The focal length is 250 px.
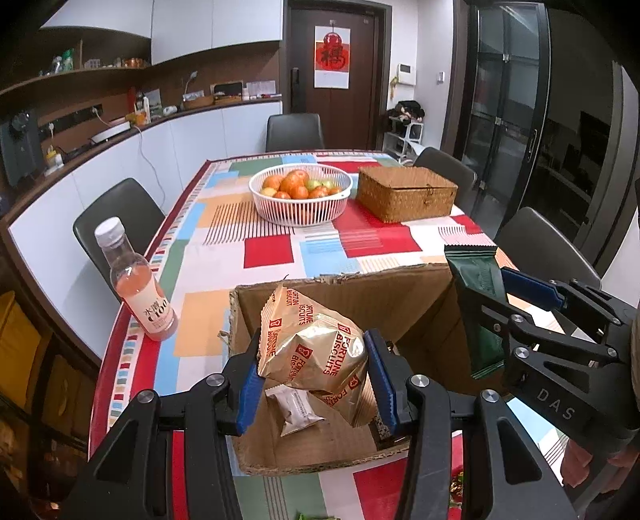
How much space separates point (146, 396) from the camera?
0.060 m

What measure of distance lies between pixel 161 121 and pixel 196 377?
180.7cm

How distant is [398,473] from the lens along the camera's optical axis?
19.4 cm

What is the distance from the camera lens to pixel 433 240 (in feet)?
1.707

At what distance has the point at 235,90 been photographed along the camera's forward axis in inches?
59.89

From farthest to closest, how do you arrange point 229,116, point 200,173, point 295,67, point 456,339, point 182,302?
point 295,67 > point 229,116 > point 200,173 > point 182,302 > point 456,339

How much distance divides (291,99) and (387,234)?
6.656 feet

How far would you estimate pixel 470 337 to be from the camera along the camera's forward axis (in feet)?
0.423

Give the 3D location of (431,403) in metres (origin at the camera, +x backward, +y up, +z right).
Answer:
(-0.063, -0.041, 0.036)

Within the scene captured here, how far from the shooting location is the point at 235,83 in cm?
149.5

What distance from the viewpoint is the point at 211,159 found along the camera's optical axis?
5.490 ft

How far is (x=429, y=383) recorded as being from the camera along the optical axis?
73mm

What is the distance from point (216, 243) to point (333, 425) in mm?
421

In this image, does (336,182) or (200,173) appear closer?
(336,182)

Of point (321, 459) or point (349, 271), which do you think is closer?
point (321, 459)

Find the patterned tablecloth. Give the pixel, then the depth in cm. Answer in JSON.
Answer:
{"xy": [224, 248], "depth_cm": 48.2}

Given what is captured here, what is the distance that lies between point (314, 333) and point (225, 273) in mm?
369

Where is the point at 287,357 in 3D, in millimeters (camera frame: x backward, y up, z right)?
(-99, -36, -12)
